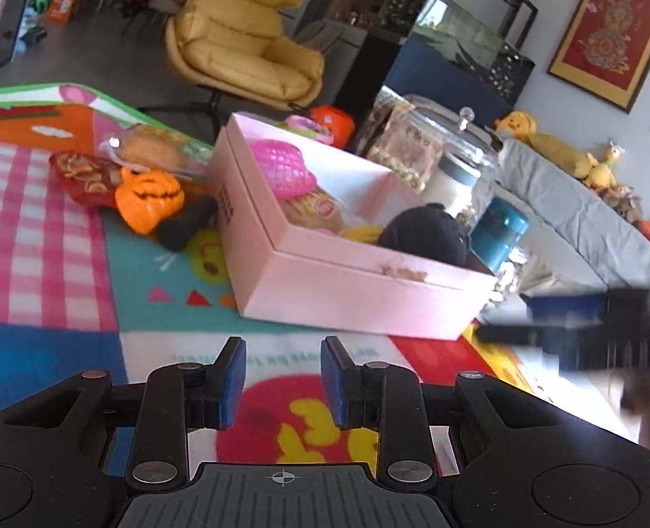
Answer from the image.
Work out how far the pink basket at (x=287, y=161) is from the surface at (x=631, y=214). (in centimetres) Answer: 201.4 centimetres.
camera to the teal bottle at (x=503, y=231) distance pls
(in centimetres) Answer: 52.1 centimetres.
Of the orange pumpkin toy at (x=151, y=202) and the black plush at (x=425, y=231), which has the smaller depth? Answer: The orange pumpkin toy.
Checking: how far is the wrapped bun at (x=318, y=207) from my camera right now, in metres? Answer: 0.364 metres.
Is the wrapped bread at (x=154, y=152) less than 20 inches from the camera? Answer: Yes.
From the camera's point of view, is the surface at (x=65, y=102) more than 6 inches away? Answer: Yes.
